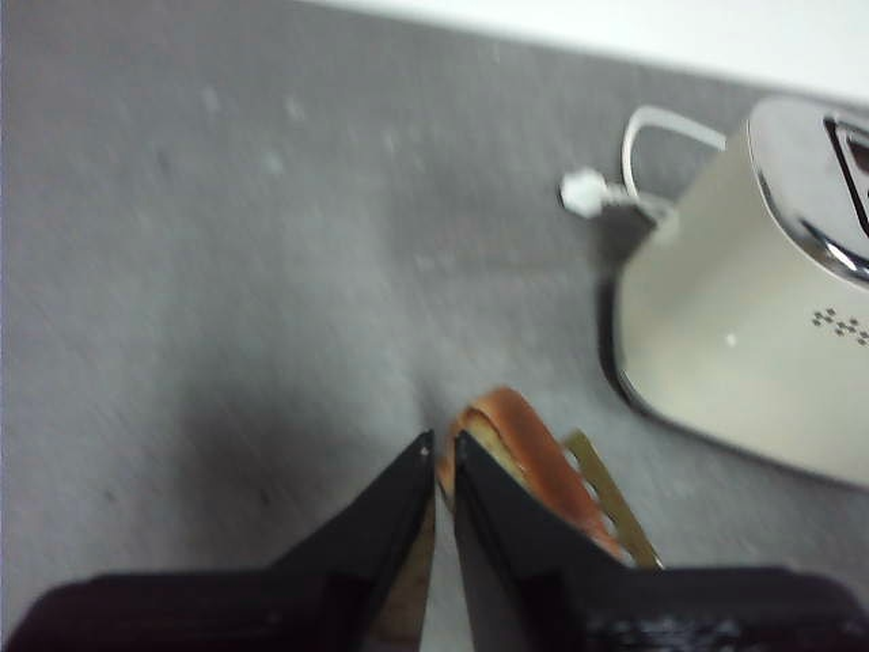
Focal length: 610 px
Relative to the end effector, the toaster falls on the right.
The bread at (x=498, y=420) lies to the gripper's right.
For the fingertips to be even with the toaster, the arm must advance 19.7 cm.
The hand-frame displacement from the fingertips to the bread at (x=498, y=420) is 2.1 cm right, 4.5 cm down and 9.5 cm forward.
